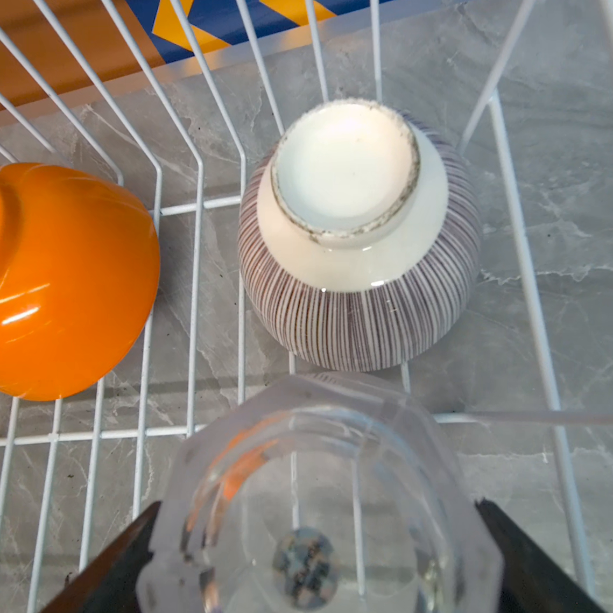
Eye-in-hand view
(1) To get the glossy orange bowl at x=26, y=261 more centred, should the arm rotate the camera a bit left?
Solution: yes
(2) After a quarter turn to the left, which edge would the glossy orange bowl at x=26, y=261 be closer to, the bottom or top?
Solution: bottom
